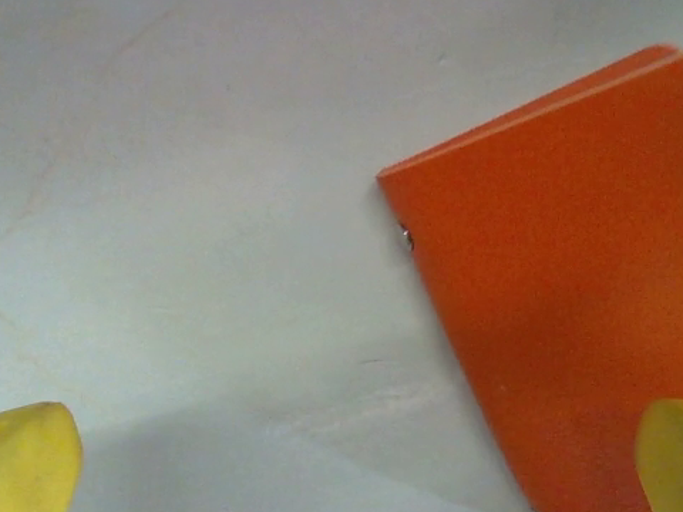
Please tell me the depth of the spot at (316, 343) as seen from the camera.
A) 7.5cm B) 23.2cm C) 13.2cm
C
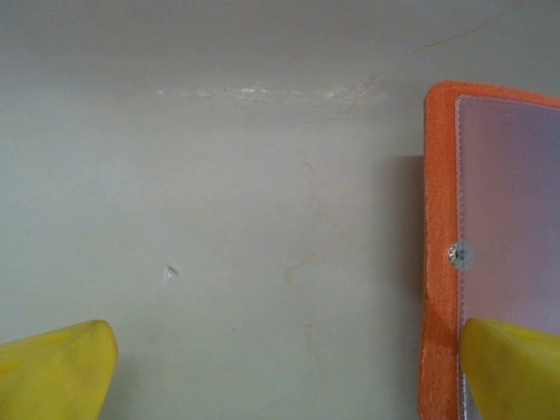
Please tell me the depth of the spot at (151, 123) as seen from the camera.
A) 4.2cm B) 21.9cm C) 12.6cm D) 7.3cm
C
